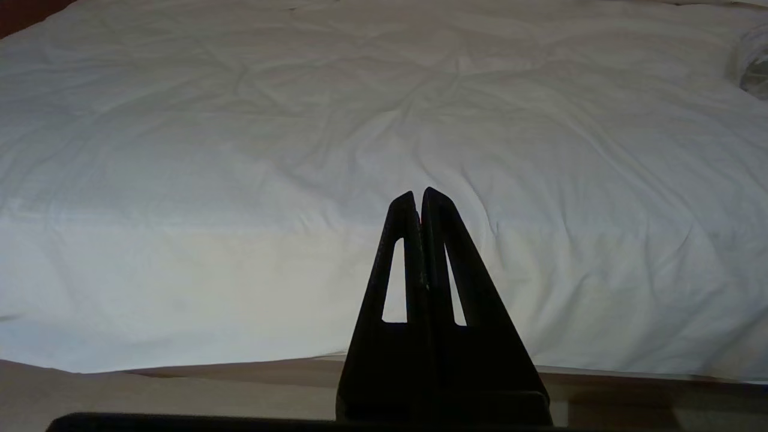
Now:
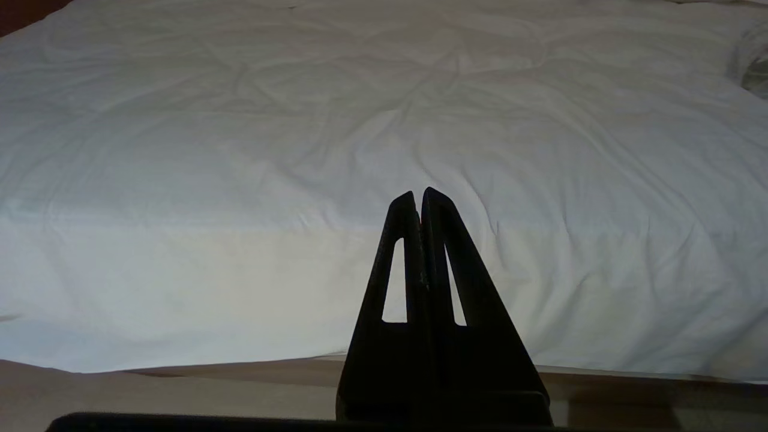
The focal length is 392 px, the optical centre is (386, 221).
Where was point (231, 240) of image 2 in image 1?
[231, 240]
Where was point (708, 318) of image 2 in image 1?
[707, 319]
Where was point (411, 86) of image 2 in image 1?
[411, 87]
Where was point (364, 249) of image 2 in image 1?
[364, 249]
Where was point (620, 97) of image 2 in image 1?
[619, 98]
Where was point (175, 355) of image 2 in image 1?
[175, 355]
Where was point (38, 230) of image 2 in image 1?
[39, 230]
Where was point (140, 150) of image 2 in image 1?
[141, 151]
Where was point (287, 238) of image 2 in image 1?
[288, 238]
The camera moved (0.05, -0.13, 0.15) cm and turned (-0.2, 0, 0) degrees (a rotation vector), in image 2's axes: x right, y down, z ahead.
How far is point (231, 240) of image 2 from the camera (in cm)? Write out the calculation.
In image 1: (231, 240)
Lens distortion: small
Corrected for the turn = (231, 240) rotated by (0.2, 0, 0) degrees = (231, 239)
Parallax in y = 239 - 240 = -1 px, too small to triangulate
Depth ≈ 40.2 cm
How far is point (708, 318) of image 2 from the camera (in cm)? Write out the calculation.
In image 1: (707, 319)
Lens distortion: small
Corrected for the turn = (707, 319) rotated by (0.2, 0, 0) degrees = (707, 318)
Parallax in x = 707 - 708 = -1 px, too small to triangulate
Depth ≈ 40.9 cm
